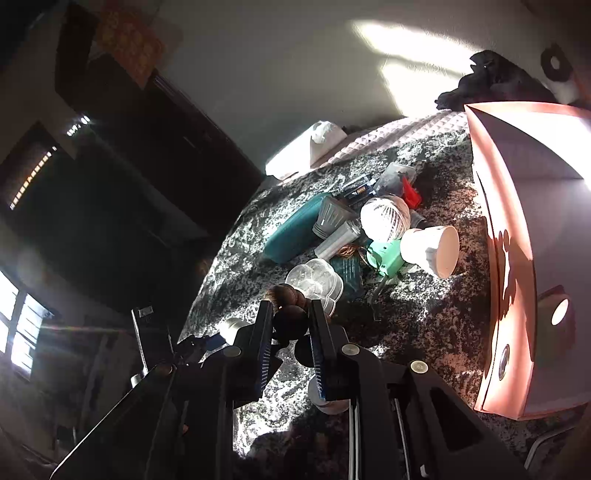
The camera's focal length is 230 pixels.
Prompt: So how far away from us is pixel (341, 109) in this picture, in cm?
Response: 57.5 cm.

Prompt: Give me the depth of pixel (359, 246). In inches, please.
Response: Approximately 12.1 in.

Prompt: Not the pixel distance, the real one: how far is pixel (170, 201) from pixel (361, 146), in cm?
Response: About 150.8 cm, straight-line.

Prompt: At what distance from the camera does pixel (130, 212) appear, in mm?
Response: 1385 mm, roughly.

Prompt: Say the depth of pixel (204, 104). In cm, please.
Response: Somewhere near 71.8 cm.

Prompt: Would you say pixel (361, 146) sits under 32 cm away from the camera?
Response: No.

